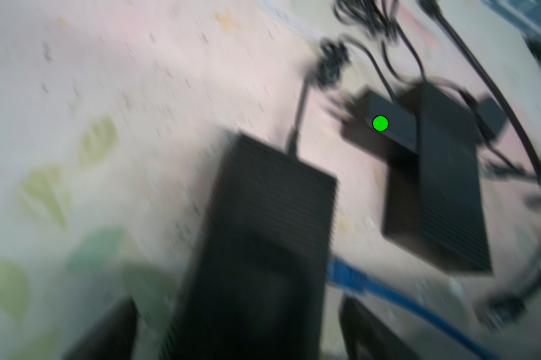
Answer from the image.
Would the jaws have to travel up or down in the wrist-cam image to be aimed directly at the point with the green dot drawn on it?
up
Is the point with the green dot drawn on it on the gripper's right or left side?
right
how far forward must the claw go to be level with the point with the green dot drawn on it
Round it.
4 in
